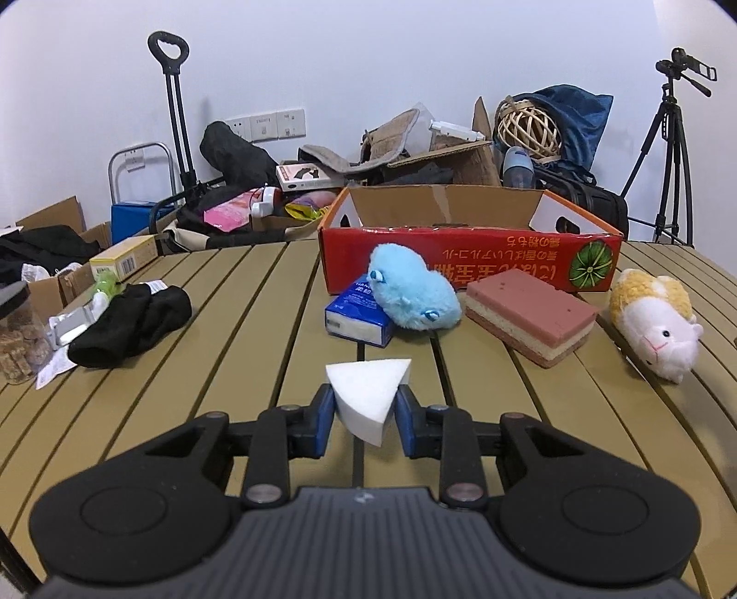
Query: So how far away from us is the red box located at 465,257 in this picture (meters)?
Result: about 0.325 m
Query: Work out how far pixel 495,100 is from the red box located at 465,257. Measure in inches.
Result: about 35.2 in
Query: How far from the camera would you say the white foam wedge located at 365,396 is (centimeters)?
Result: about 14.3 cm
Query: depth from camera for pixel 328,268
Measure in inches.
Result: about 13.5 in
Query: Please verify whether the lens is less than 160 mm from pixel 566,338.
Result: nope
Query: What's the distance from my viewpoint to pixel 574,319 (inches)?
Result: about 9.3 in
